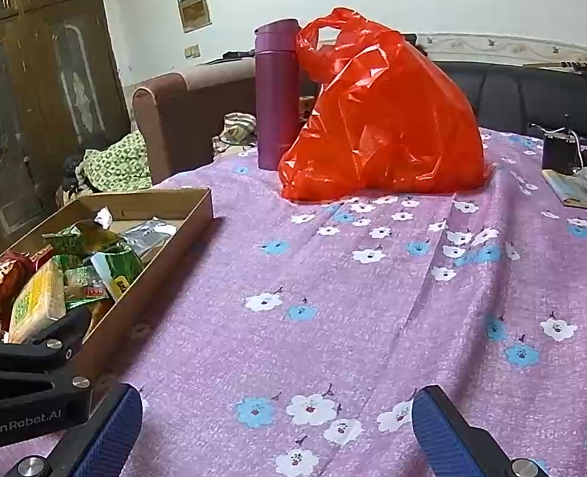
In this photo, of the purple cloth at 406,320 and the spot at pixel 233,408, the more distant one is the purple cloth at 406,320.
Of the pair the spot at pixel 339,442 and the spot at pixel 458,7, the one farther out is the spot at pixel 458,7.
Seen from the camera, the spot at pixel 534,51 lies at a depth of 1249 millimeters.
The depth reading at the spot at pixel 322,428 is 177 millimeters.
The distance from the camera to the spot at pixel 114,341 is 241 millimeters.
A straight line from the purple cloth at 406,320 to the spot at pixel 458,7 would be 1727 millimeters long.
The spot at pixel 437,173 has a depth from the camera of 394 millimeters.
